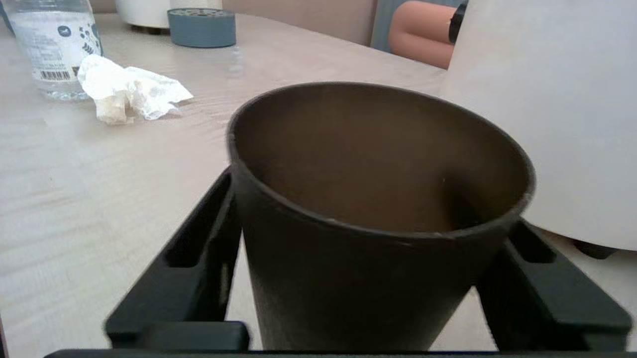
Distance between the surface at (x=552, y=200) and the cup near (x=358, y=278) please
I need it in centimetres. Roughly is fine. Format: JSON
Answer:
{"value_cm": 20}
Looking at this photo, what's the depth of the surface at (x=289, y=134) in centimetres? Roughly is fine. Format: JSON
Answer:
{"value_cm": 11}
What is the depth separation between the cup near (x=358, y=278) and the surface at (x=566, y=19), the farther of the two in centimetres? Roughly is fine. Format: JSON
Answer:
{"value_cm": 11}
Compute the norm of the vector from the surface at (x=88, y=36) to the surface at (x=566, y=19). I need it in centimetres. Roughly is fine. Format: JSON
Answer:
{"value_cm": 41}
